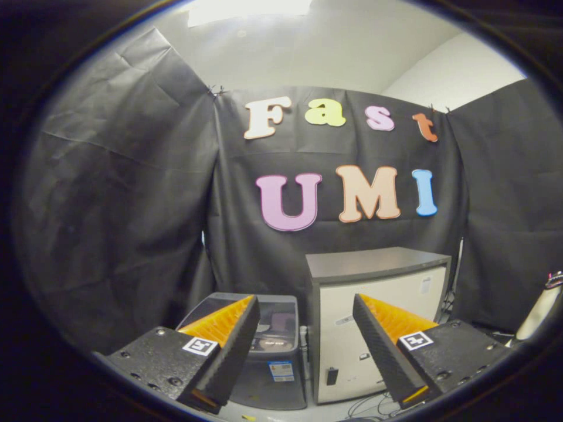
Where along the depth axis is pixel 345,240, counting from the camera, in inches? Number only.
28.6
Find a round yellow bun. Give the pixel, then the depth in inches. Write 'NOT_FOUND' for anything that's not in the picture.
NOT_FOUND
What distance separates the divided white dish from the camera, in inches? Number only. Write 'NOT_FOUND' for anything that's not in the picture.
NOT_FOUND
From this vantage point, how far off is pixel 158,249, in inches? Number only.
21.3
